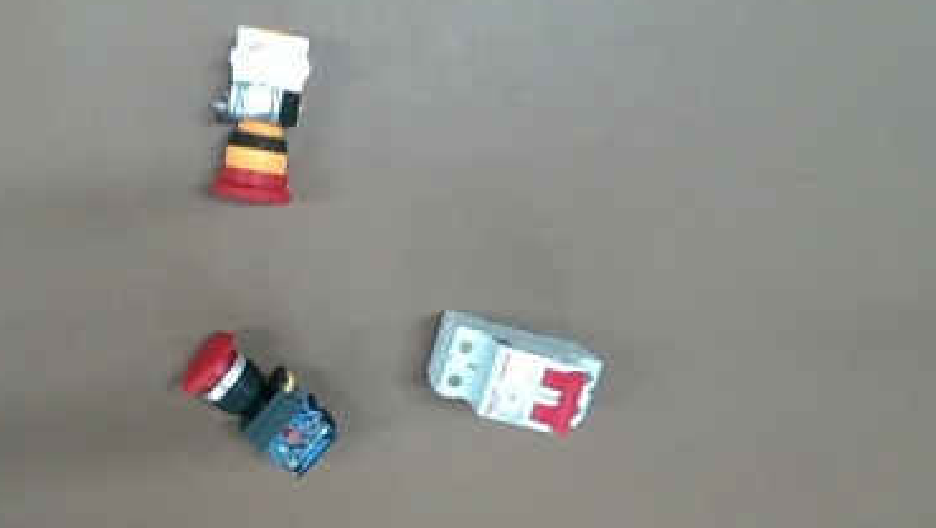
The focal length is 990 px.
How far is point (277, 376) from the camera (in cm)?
50.6
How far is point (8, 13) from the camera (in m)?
0.449
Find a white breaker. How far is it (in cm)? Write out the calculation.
Location: (528, 379)
Edge pixels: (431, 354), (588, 396)
Size in the image = √((588 - 431)² + (396 - 354)²) = 163 px
Actual size ≈ 8.1 cm
Depth = focal length × actual size / size in the image = 990 × 8.1 / 163 = 49.2 cm
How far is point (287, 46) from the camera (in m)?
0.444
